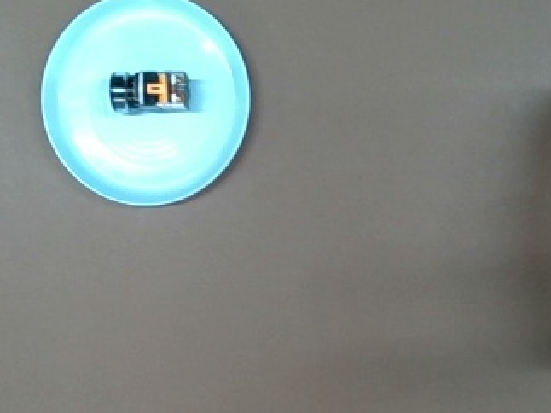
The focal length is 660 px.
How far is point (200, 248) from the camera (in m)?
0.62
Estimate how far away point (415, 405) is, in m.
0.62
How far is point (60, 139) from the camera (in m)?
0.60
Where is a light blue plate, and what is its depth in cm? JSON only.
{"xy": [150, 159], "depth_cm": 60.3}
